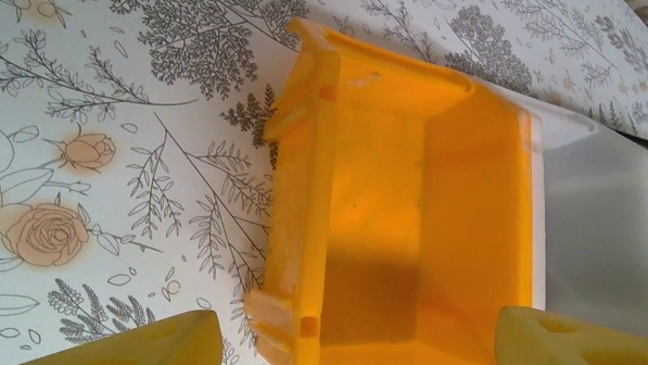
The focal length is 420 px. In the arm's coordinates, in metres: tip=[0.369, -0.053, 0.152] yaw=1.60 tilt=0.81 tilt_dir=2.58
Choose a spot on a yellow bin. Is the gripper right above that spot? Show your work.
Yellow bin: at (413, 237)
Going straight down, the gripper lands at: (219, 288)
Gap right in the image: about 0.118 m
Gap up in the image: about 0.027 m
Image right, in the arm's axes = (cos(yaw), sin(yaw)) = (cos(1.60), sin(1.60)) = (-0.029, 1.000)
Image up, in the arm's axes = (-sin(yaw), cos(yaw)) = (-1.000, -0.029)
Move = gap right * image right + gap up * image up = 0.118 * (-0.029, 1.000) + 0.027 * (-1.000, -0.029) = (-0.030, 0.117) m
Target = tip + move = (0.369, -0.053) + (-0.030, 0.117) = (0.339, 0.064) m
Length of the move = sqrt((-0.030)^2 + 0.117^2) = 0.121 m
Lined up (within 0.02 m)? 0.121 >= 0.02, so no
